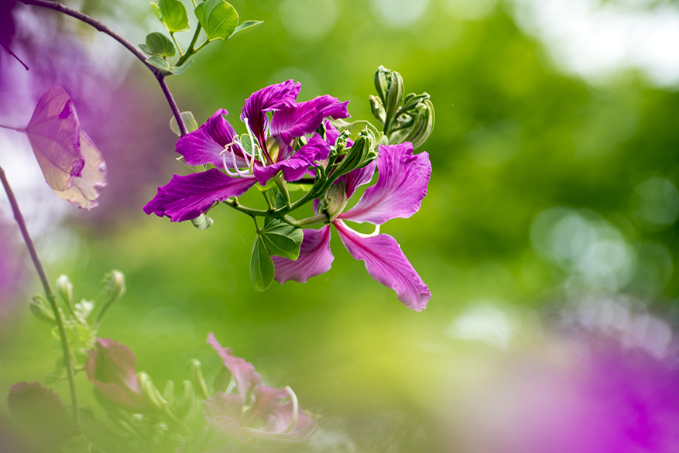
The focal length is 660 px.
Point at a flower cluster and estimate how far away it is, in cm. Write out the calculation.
Pixel: (317, 167)
Edges: (159, 188), (426, 190)
Size in the image = sqrt((426 - 159)^2 + (190 - 188)^2) = 267 px
Physical size ≈ 11.7 cm
Distance = focal length * physical size / size in the image = 660 * 11.7 / 267 = 28.9 cm
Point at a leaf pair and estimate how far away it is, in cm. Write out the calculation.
Pixel: (271, 247)
Edges: (253, 286), (288, 224)
Size in the image = sqrt((288 - 253)^2 + (286 - 224)^2) = 71 px
Physical size ≈ 3.1 cm
Distance = focal length * physical size / size in the image = 660 * 3.1 / 71 = 28.8 cm
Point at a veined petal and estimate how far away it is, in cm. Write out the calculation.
Pixel: (195, 193)
Edges: (143, 209), (255, 179)
Size in the image = sqrt((255 - 143)^2 + (209 - 179)^2) = 116 px
Physical size ≈ 4.6 cm
Distance = focal length * physical size / size in the image = 660 * 4.6 / 116 = 26.2 cm
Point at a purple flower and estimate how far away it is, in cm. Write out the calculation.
Pixel: (247, 152)
Edges: (145, 211), (346, 101)
Size in the image = sqrt((346 - 145)^2 + (211 - 101)^2) = 229 px
Physical size ≈ 9.6 cm
Distance = focal length * physical size / size in the image = 660 * 9.6 / 229 = 27.7 cm
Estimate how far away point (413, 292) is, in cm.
30.1
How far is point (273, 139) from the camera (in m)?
0.30
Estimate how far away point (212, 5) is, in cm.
28.2
